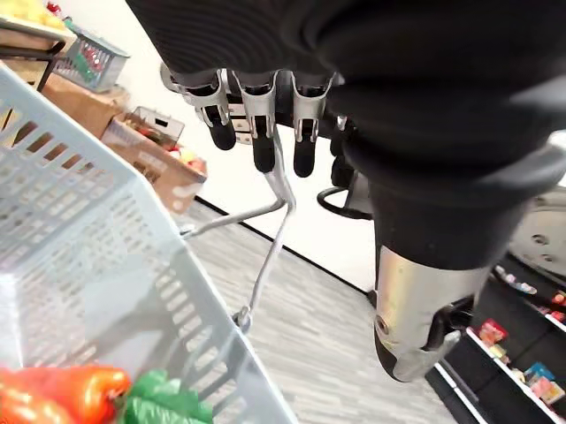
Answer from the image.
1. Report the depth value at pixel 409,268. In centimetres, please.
The depth is 9.2 cm.
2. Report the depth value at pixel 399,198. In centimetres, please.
The depth is 7.5 cm.
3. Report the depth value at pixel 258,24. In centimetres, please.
The depth is 6.6 cm.
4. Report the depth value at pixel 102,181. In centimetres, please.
The depth is 28.2 cm.
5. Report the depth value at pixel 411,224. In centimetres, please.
The depth is 7.9 cm.
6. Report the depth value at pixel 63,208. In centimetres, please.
The depth is 27.7 cm.
